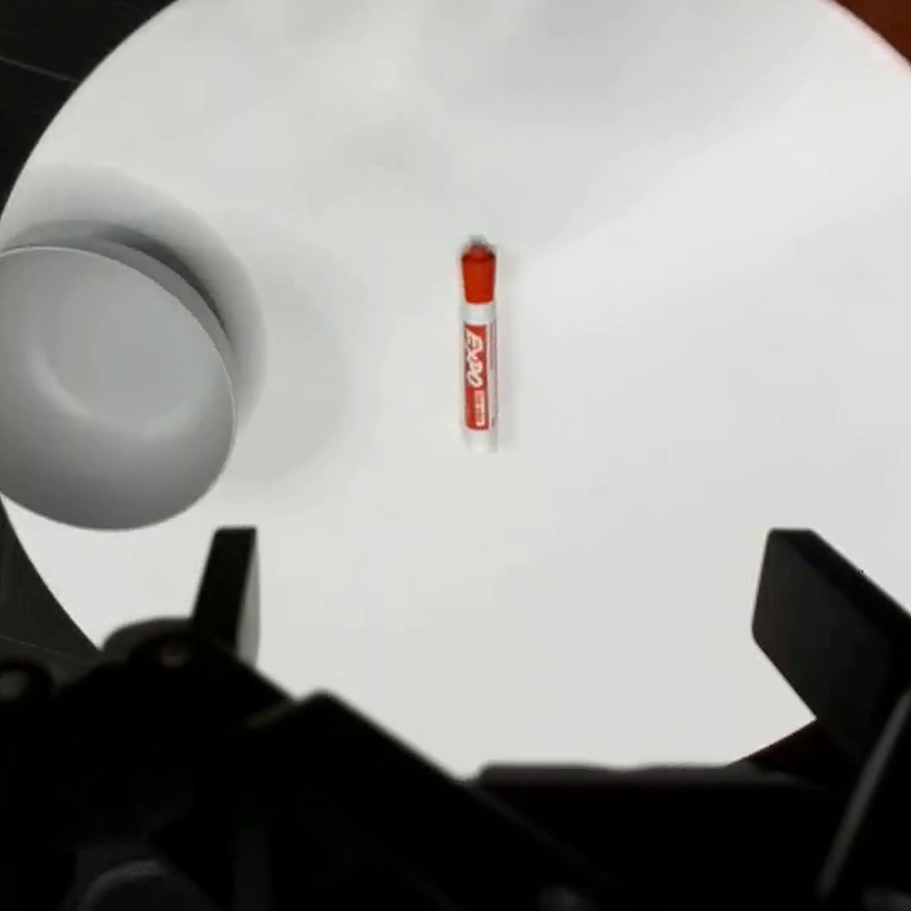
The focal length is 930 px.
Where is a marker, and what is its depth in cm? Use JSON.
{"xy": [478, 263], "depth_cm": 48.0}
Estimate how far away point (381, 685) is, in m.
0.665
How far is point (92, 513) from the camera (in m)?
0.531
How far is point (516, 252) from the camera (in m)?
0.484
